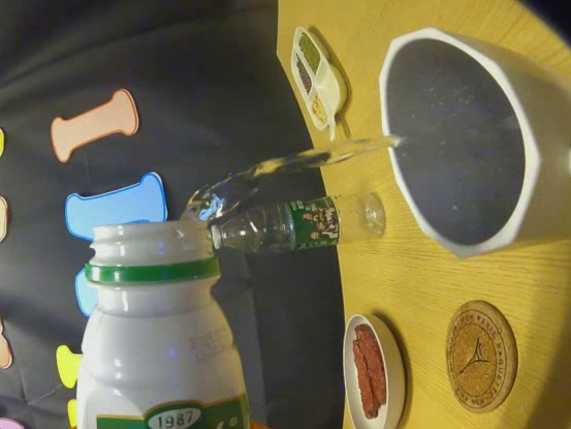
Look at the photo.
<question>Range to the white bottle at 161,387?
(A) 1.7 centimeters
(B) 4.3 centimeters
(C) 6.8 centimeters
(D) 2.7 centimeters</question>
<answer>(C) 6.8 centimeters</answer>
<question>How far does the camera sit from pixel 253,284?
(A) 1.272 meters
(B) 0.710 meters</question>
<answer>(B) 0.710 meters</answer>
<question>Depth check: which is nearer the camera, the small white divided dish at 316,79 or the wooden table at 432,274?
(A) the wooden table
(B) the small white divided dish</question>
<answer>(A) the wooden table</answer>
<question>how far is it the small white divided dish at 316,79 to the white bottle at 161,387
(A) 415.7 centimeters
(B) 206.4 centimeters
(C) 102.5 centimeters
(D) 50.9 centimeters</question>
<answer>(D) 50.9 centimeters</answer>
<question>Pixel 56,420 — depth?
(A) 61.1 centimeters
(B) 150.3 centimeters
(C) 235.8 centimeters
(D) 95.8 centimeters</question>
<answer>(A) 61.1 centimeters</answer>
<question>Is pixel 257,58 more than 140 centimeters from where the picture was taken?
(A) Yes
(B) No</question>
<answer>(B) No</answer>
